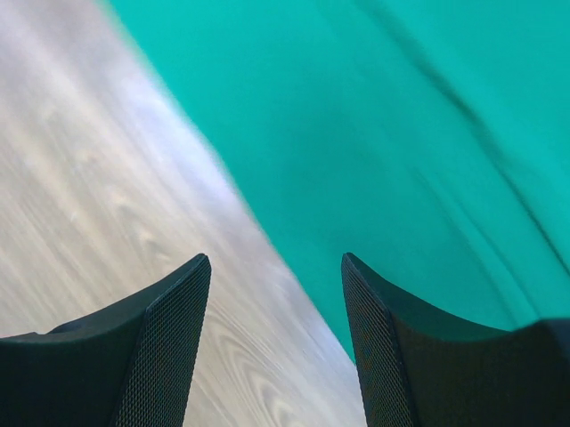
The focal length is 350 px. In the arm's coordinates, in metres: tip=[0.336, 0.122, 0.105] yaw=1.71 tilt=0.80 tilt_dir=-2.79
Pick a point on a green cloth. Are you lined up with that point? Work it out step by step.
Green cloth: pixel (393, 132)
Going straight down, the gripper lands at: (306, 231)
Gap right in the picture: about 0.053 m
Gap up in the picture: about 0.062 m
Picture right, in the arm's axes = (cos(yaw), sin(yaw)) = (cos(1.71), sin(1.71)) = (-0.139, 0.990)
Picture up, in the arm's axes = (-sin(yaw), cos(yaw)) = (-0.990, -0.139)
Move = gap right * picture right + gap up * picture up = 0.053 * (-0.139, 0.990) + 0.062 * (-0.990, -0.139) = (-0.069, 0.044) m
New position = tip + move = (0.336, 0.122) + (-0.069, 0.044) = (0.267, 0.166) m
Length of the move = sqrt((-0.069)^2 + 0.044^2) = 0.082 m
Lined up (within 0.02 m)? 0.082 >= 0.02, so no
